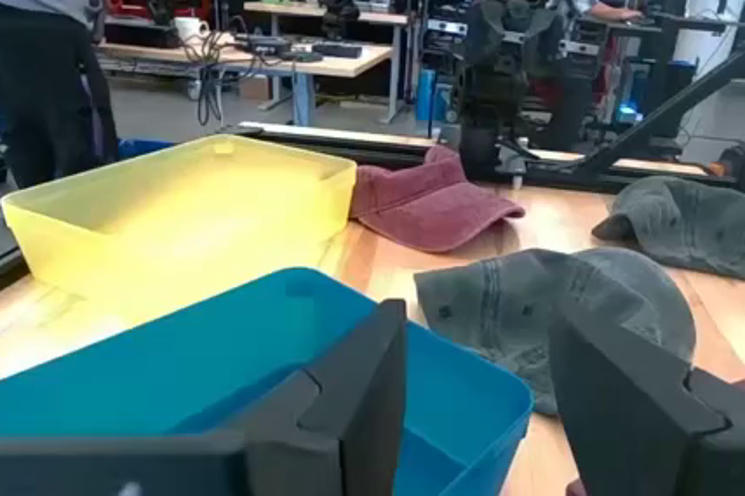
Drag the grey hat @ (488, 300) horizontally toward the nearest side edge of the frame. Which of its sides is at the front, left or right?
right
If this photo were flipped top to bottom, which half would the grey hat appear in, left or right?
right
